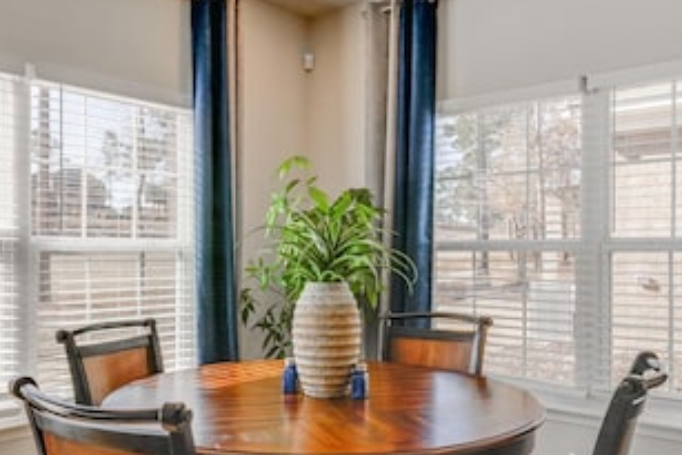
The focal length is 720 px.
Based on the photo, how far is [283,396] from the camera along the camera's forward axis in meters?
2.09

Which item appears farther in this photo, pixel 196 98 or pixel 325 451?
pixel 196 98

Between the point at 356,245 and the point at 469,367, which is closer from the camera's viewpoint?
the point at 356,245

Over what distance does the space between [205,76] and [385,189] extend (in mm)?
1052

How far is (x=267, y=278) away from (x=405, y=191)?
84 centimetres

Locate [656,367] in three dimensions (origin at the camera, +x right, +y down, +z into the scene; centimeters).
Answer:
(77, 34, 177)

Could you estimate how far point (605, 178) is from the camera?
319 cm

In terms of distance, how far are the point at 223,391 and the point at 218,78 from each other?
6.18 feet

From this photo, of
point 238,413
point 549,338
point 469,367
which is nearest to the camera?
point 238,413

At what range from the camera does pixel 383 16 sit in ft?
12.6

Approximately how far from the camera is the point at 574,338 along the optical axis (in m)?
3.25

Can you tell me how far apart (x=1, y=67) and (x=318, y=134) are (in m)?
1.82

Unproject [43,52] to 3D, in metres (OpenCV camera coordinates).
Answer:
(-1.23, -0.72, 2.97)

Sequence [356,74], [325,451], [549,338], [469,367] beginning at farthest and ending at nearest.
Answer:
1. [356,74]
2. [549,338]
3. [469,367]
4. [325,451]

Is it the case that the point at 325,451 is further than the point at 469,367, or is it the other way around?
the point at 469,367

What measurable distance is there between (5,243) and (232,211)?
1086 millimetres

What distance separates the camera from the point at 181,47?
3522 mm

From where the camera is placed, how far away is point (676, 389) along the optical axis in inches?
117

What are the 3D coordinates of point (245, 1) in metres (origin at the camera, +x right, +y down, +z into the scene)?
(-0.51, -1.19, 3.87)

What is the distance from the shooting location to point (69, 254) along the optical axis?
3094 mm

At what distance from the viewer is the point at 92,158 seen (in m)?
3.20

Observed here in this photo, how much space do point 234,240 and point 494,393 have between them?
1.85 meters

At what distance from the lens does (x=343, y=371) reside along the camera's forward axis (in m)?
2.07
